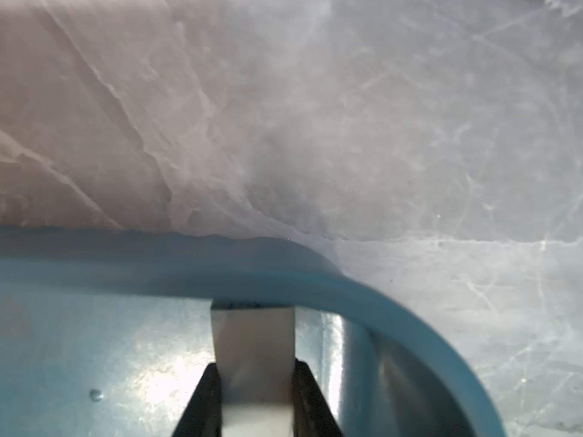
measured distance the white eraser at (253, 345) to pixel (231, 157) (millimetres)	62
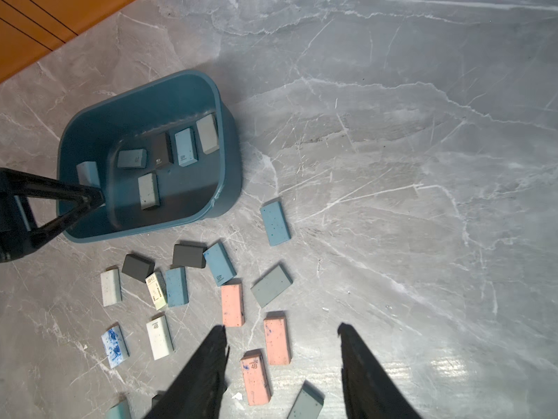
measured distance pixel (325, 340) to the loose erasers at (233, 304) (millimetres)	111
